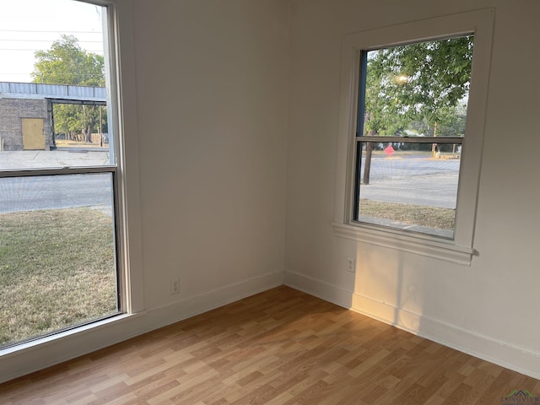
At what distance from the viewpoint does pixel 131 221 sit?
2758mm

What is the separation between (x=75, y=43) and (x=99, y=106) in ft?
1.25

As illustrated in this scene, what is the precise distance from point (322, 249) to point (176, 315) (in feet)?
4.38

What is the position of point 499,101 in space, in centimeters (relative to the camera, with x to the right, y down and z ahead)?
(139, -61, 248)

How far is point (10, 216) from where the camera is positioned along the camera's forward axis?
2.32 metres

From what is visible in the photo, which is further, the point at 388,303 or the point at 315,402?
the point at 388,303

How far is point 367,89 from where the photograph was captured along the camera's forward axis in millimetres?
3172

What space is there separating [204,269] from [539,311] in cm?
229

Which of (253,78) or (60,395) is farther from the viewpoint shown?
(253,78)

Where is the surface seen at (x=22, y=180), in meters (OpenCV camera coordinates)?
(-1.41, -0.13, 2.33)

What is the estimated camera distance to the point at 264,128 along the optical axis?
11.6 ft

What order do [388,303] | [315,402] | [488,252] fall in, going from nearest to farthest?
[315,402]
[488,252]
[388,303]

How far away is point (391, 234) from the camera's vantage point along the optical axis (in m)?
3.08

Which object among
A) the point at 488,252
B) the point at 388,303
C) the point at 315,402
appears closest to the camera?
the point at 315,402

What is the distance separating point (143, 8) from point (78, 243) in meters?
1.56

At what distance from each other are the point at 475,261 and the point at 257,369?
156 centimetres

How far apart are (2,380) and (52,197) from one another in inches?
41.9

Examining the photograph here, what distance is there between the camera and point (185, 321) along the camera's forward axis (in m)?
3.12

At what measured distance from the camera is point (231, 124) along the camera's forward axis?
3281 millimetres

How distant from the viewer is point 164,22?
9.01 ft

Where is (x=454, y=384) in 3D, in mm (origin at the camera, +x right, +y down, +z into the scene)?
(1078, 1063, 2393)

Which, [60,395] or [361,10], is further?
[361,10]

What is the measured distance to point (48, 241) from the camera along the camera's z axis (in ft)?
8.16
